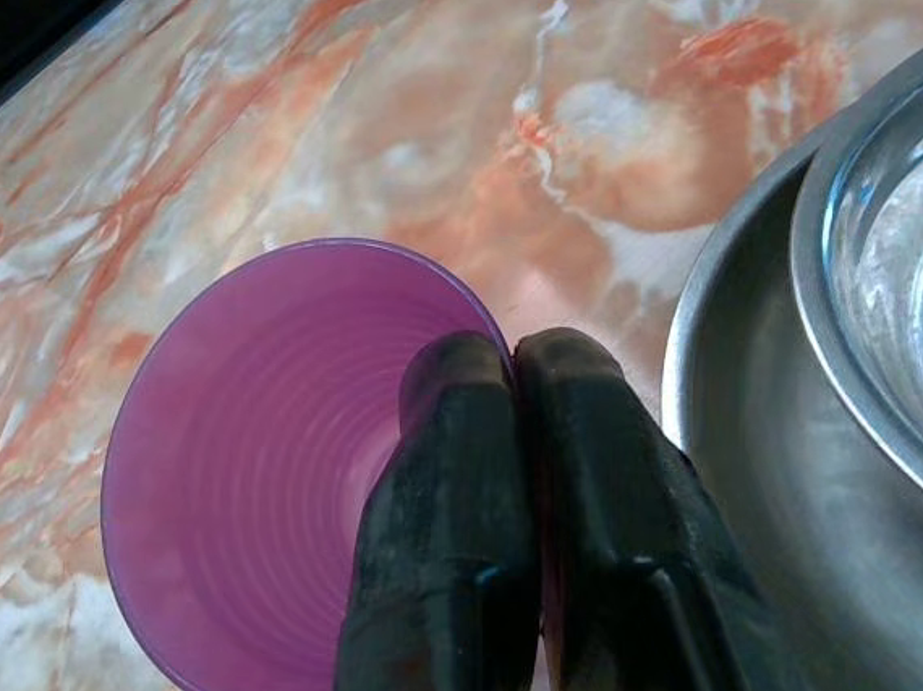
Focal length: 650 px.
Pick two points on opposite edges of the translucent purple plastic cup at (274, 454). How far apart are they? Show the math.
Actual size ≈ 8.6 cm
Opposite edges: (165, 672), (381, 243)
Apparent size = √((381 - 165)² + (672 - 243)²) = 480 px
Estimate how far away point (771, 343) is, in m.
0.167
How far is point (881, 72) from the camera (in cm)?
21.5
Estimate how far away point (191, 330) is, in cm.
13.6
